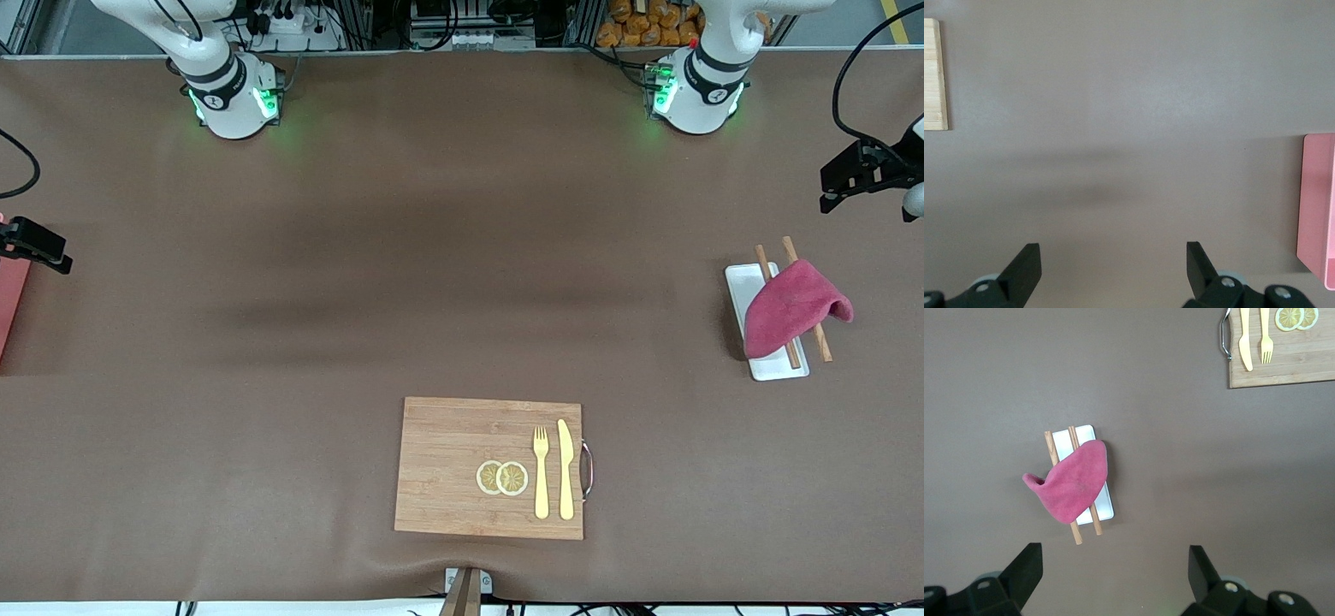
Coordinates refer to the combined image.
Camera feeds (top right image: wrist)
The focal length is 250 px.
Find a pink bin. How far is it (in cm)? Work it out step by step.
Position in the image: (1316, 199)
Opposite edges: (1315, 133), (1315, 275)
Size in pixels = 275 − 133 = 142 px
Physical size ≈ 30.0 cm
Depth = focal length × physical size ÷ size in pixels = 250 × 30.0 ÷ 142 = 52.8 cm
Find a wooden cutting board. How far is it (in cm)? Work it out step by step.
Position in the image: (934, 74)
Opposite edges: (936, 20), (936, 130)
Size in pixels = 130 − 20 = 110 px
Physical size ≈ 23.5 cm
Depth = focal length × physical size ÷ size in pixels = 250 × 23.5 ÷ 110 = 53.4 cm
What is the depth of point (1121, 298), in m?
0.611
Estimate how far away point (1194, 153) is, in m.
0.566
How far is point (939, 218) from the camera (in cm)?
59.2
